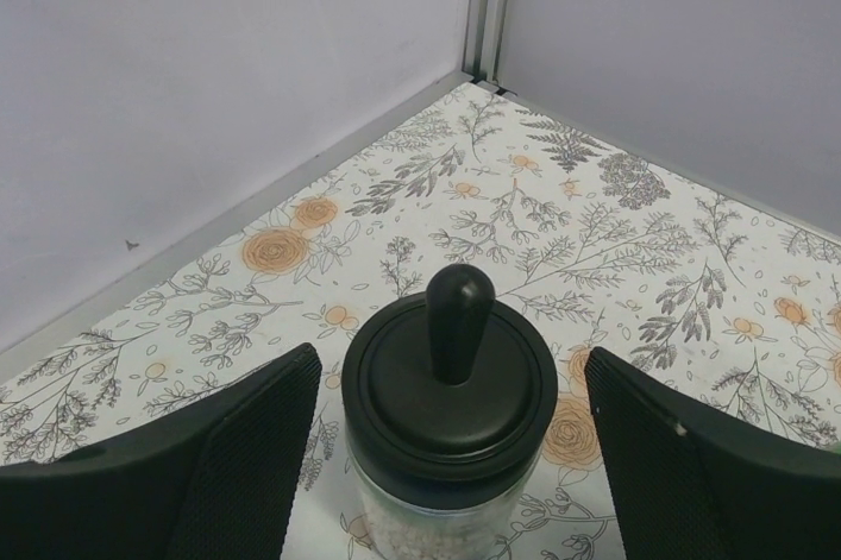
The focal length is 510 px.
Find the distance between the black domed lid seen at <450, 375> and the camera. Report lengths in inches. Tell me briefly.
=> Estimated at 5.3 inches.
